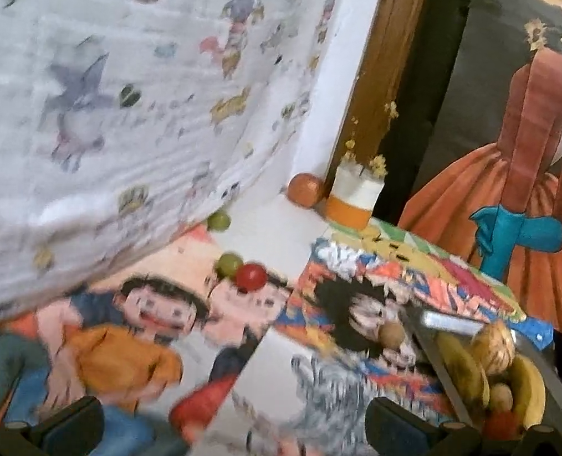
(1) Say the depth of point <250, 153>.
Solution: 48.1 centimeters from the camera.
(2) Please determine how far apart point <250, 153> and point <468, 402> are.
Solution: That's roughly 35.2 centimeters.
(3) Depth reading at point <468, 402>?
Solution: 30.1 centimeters.
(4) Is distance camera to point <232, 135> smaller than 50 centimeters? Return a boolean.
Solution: True
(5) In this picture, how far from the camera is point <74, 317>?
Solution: Point <74, 317> sits about 25.3 centimeters away.
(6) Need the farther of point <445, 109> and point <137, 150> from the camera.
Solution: Point <445, 109> lies farther out.
